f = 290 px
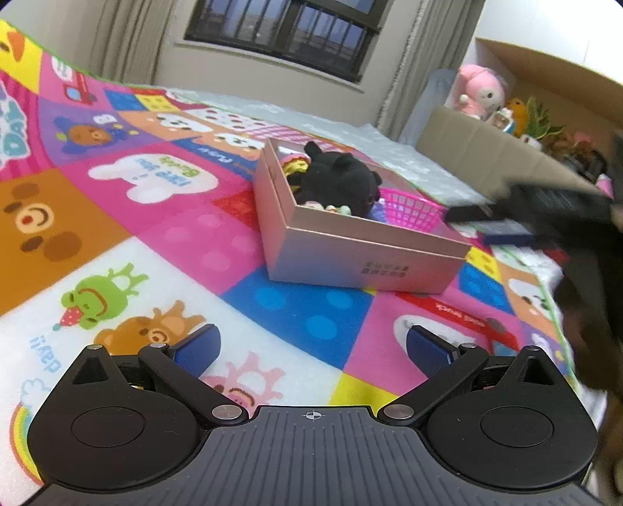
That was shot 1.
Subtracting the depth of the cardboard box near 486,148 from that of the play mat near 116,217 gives -93.2 cm.
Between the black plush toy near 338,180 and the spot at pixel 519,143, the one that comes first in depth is the black plush toy near 338,180.
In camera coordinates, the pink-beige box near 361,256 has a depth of 23.6 cm.
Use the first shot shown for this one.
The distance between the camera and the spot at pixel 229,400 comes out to 6.5 cm.
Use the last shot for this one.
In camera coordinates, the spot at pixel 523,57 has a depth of 101.0 cm.
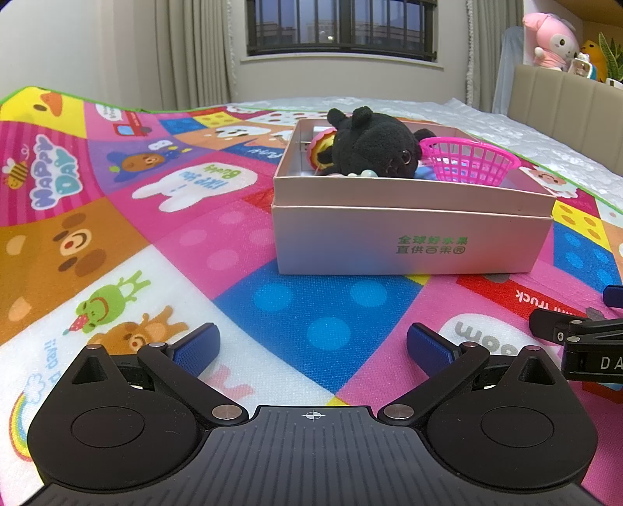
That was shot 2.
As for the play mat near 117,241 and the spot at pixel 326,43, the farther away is the spot at pixel 326,43.
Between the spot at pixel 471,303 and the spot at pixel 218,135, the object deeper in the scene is the spot at pixel 218,135.
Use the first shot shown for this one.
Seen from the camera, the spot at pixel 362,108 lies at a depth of 214.8 cm.
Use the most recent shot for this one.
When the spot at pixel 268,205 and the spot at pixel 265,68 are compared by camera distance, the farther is the spot at pixel 265,68.
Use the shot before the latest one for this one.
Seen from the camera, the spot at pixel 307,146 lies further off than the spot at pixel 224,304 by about 10.7 cm.
